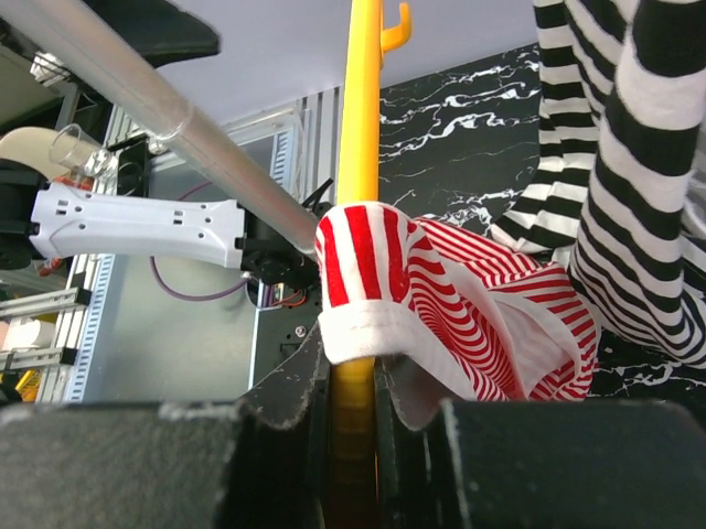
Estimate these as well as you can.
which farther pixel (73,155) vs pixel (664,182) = pixel (73,155)
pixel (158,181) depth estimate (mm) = 811
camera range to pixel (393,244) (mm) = 109
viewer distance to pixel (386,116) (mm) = 630
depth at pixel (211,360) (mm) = 613
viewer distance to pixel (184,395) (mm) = 612
